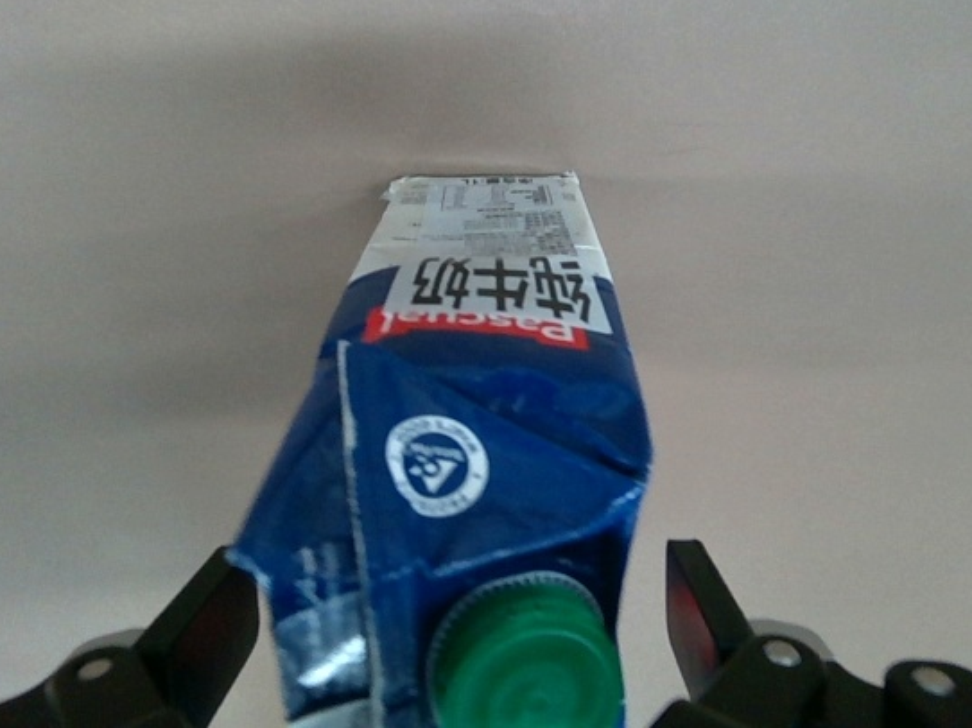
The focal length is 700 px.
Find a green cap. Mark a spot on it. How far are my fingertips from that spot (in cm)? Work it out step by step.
Where the fingertips would meet: at (462, 553), depth ≈ 16.4 cm
Green cap: at (522, 657), depth ≈ 10.7 cm
Ahead = object depth - fingertip depth = 10.7 - 16.4 = -5.7 cm
Right of the fingertips ≈ 1.3 cm
Down from the fingertips ≈ -0.4 cm
Straight-line distance = sqrt(ahead^2 + right^2 + down^2) = sqrt((-5.7)^2 + 1.3^2 + (-0.4)^2) = 5.9 cm
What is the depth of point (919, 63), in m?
0.26
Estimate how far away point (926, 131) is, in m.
0.27
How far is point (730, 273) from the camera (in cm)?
29.6
